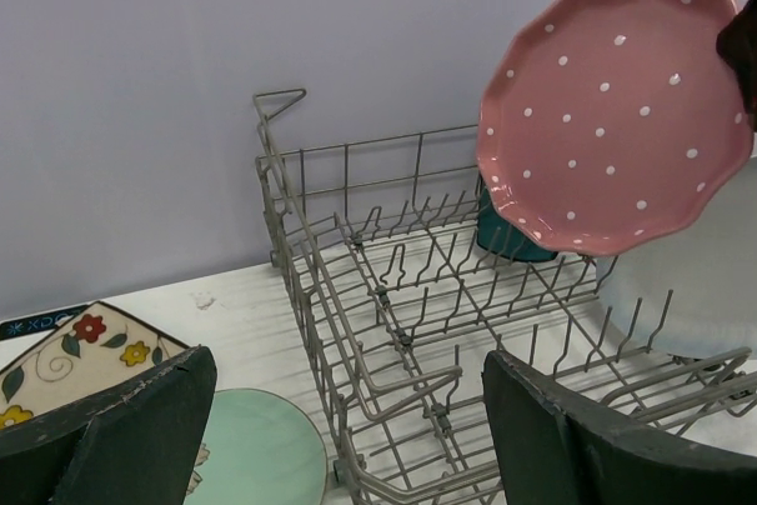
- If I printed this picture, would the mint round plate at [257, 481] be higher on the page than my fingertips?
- nope
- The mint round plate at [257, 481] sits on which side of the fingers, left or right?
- left
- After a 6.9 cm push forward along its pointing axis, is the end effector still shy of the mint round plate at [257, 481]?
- yep
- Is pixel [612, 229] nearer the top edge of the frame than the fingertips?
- yep
